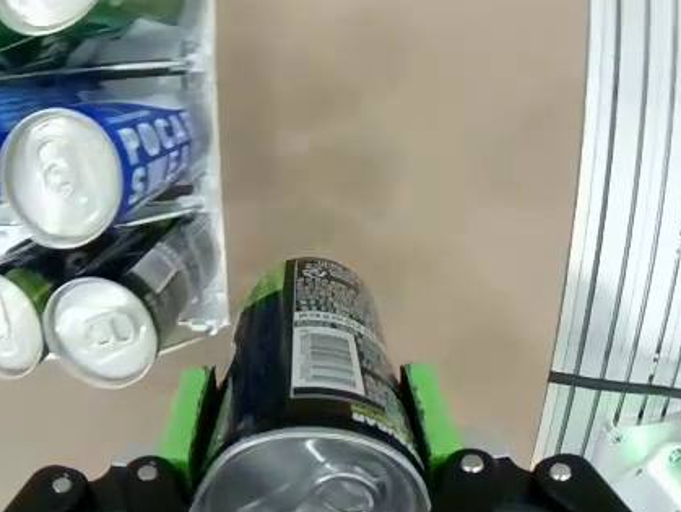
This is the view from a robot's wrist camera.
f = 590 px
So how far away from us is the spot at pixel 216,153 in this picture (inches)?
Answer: 13.1
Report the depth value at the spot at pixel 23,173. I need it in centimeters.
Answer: 19.5
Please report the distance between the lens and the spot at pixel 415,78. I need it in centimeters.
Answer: 32.0
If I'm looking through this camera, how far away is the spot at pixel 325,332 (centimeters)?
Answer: 14.6
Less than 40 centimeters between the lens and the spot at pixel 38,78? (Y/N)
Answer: Y
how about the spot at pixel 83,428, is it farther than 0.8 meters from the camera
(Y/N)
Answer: N
